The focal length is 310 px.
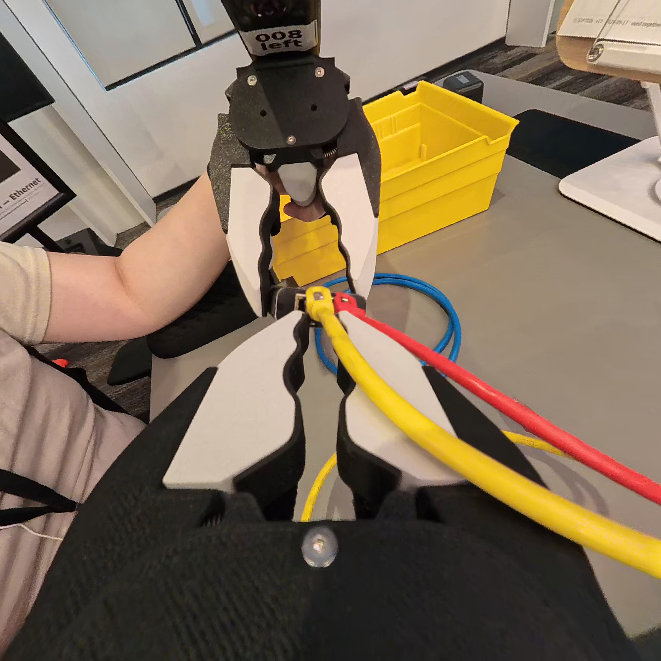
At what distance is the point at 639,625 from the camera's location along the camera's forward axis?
0.172m

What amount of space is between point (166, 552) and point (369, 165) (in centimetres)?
20.1

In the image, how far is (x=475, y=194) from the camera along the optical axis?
0.375 metres

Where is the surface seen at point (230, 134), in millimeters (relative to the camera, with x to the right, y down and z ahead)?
(-62, -121, 189)

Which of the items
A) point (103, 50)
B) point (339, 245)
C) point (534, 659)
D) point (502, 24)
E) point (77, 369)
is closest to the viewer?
point (534, 659)

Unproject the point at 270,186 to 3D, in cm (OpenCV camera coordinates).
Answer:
(-3.7, -8.8, 18.7)

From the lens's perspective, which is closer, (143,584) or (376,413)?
(143,584)

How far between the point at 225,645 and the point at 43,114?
2.905m

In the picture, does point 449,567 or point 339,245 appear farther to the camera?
point 339,245

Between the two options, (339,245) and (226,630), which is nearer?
(226,630)

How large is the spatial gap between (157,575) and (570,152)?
59.0cm

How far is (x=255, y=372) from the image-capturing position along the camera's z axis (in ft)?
0.305

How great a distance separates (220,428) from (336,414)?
0.734 ft

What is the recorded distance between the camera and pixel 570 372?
10.19 inches

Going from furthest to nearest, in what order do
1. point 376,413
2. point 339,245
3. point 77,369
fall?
point 77,369 → point 339,245 → point 376,413

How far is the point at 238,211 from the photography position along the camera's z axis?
7.43 inches

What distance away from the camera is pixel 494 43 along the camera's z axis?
2.758 meters

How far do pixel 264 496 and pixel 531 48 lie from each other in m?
3.779

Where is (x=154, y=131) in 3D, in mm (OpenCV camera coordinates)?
(-1321, -1492, 2286)

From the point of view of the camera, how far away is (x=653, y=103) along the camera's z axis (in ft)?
1.010

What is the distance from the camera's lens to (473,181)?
0.357m

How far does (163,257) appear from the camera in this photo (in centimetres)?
34.1

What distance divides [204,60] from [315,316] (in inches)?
113.01
